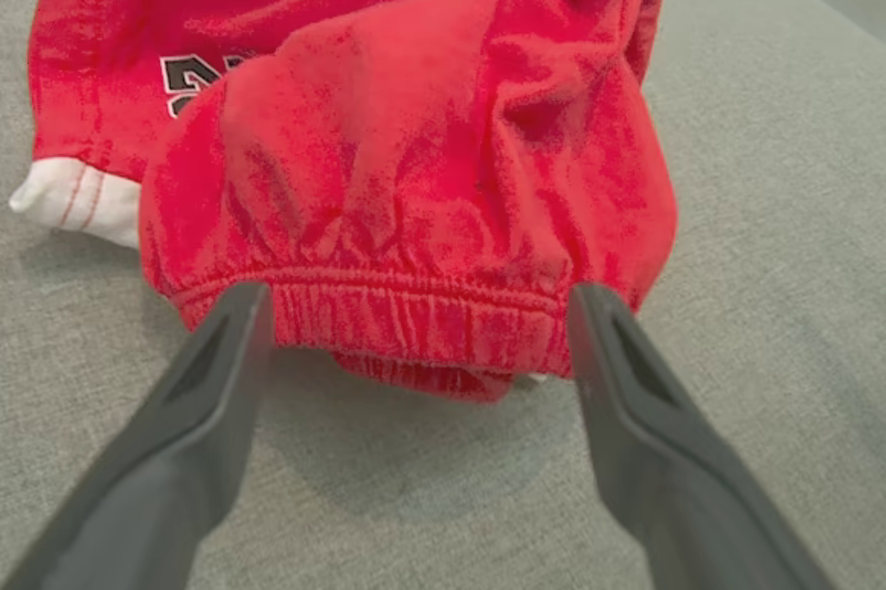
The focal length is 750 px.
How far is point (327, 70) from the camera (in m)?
0.168
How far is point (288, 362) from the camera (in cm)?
20.5
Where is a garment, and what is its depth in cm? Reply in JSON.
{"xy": [398, 122], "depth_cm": 15.6}
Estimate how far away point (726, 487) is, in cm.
7.3
